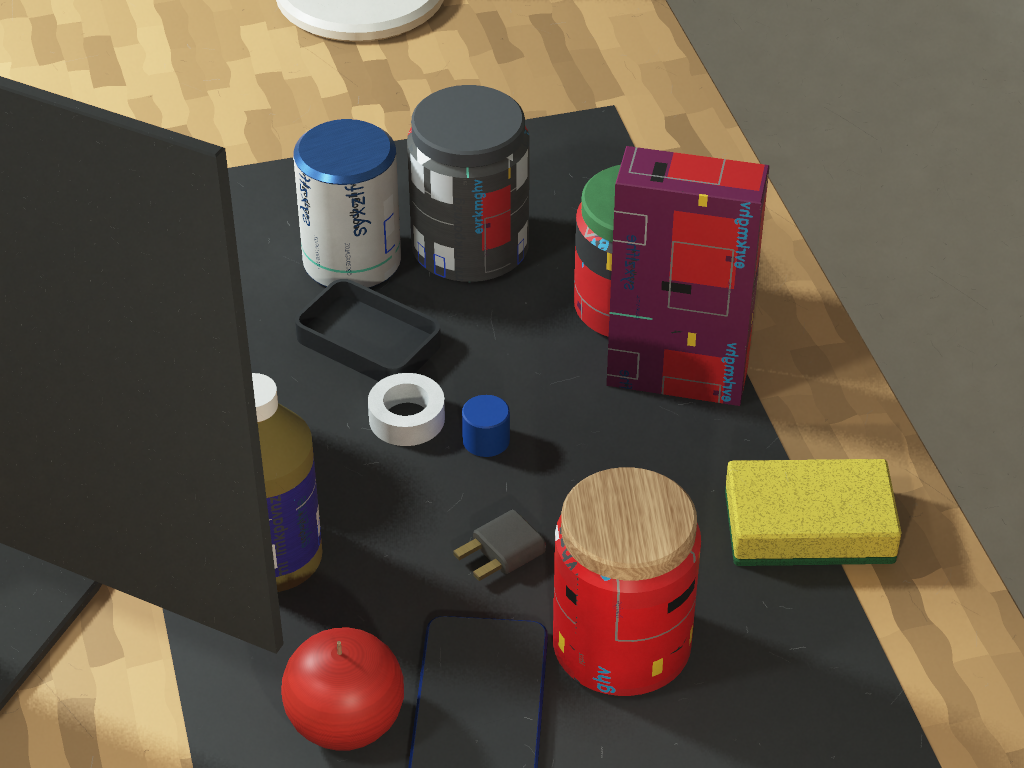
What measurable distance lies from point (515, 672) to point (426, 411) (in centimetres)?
22.7

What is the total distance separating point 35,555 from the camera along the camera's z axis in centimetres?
127.1

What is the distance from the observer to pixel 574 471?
57.83 inches

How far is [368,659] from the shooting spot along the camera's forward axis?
50.03 inches

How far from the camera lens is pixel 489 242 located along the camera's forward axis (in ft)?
5.170

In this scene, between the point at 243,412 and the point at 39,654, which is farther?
the point at 39,654

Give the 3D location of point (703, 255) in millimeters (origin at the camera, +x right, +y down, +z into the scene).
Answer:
(127, -85, 1425)

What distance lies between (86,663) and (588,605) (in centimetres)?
32.5

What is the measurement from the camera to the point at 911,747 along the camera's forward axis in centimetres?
130.5

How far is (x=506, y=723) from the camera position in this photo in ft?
4.289

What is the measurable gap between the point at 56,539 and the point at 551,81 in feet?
2.314

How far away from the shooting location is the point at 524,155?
61.00 inches

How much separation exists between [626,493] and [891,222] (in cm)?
177.8

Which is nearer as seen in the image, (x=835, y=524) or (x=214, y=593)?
(x=214, y=593)

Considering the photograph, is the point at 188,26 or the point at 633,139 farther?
the point at 188,26

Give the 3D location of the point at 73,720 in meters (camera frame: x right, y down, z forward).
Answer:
(-0.270, 0.207, 1.320)

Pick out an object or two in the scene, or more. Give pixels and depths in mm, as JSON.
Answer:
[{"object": "sponge", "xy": [812, 512], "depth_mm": 1402}]

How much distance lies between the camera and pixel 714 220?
1402 mm
